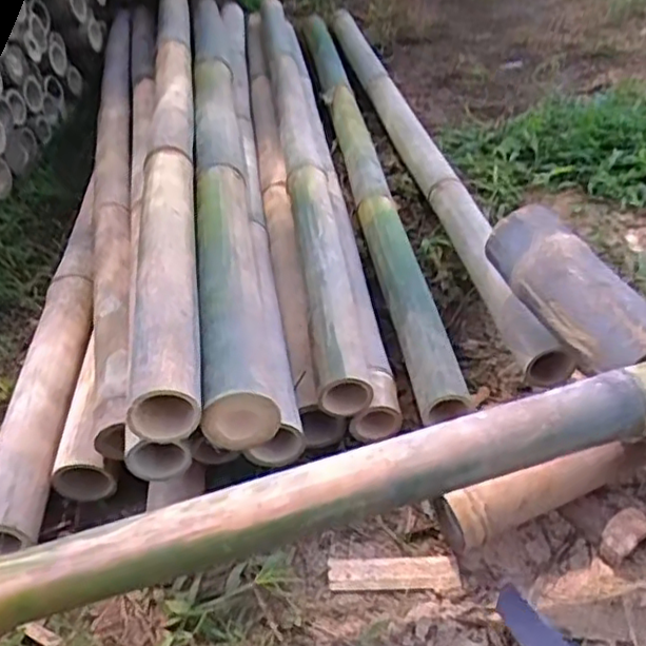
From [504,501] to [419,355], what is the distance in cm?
22.5

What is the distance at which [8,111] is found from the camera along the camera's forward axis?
4.527ft

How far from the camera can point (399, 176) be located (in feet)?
4.38

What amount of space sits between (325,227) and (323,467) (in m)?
0.49

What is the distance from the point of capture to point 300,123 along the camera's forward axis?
4.150ft

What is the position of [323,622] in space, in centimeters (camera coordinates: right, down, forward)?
(0.0, 29.8, 68.1)

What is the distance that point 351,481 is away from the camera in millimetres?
576

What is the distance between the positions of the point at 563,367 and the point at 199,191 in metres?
0.56

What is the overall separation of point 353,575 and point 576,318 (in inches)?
14.38

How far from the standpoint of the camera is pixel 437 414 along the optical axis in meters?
0.81

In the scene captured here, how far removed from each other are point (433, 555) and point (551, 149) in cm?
90.4

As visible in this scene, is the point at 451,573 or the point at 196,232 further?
the point at 196,232

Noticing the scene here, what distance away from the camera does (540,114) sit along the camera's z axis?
1425 millimetres

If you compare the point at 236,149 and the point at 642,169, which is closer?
the point at 236,149

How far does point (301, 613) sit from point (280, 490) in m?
0.18

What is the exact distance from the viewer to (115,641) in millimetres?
682

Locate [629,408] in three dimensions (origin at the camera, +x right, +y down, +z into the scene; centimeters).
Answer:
(26.8, 7.5, 60.4)

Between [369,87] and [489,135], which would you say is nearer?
[489,135]

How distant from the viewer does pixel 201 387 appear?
676mm

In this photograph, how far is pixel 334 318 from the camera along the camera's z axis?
2.755 ft

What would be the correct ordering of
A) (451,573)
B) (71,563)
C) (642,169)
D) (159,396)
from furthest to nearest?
(642,169) > (451,573) > (159,396) > (71,563)

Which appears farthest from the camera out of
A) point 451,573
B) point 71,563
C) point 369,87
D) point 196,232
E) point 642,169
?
point 369,87

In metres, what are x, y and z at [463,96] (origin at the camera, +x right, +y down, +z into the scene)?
(0.320, -0.517, 1.578)
